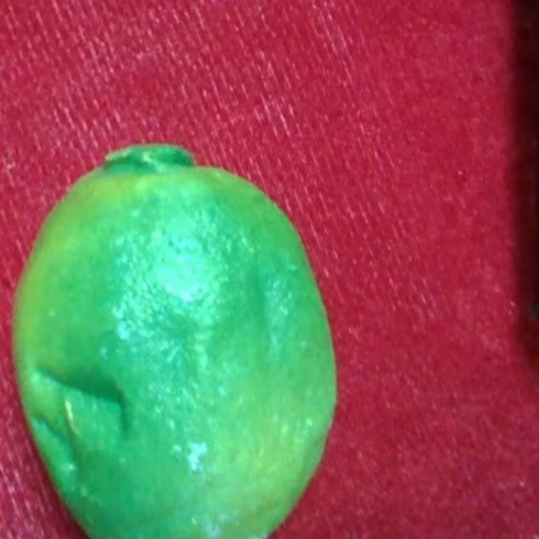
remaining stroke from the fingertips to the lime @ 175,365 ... 0.034 m
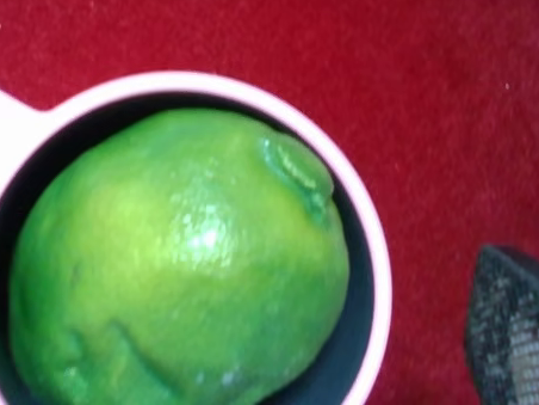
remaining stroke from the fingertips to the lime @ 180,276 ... 0.013 m
